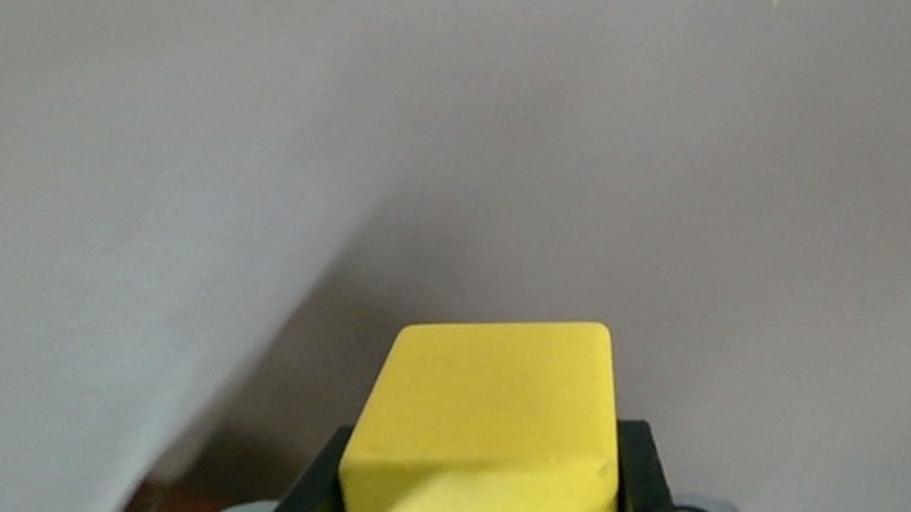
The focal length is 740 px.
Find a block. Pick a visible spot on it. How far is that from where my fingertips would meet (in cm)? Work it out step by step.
Where the fingertips would meet: pixel (490, 455), depth ≈ 16.4 cm
Block: pixel (482, 455), depth ≈ 12.5 cm
Forward = object depth − fingertip depth = 12.5 − 16.4 = -3.9 cm
Right of the fingertips ≈ 0.1 cm
Down from the fingertips ≈ -1.4 cm
Straight-line distance = √(forward² + right² + down²) = √((-3.9)² + 0.1² + (-1.4)²) = 4.1 cm
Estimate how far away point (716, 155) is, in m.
0.457
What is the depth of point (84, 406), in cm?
49.0
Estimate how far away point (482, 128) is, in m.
0.445
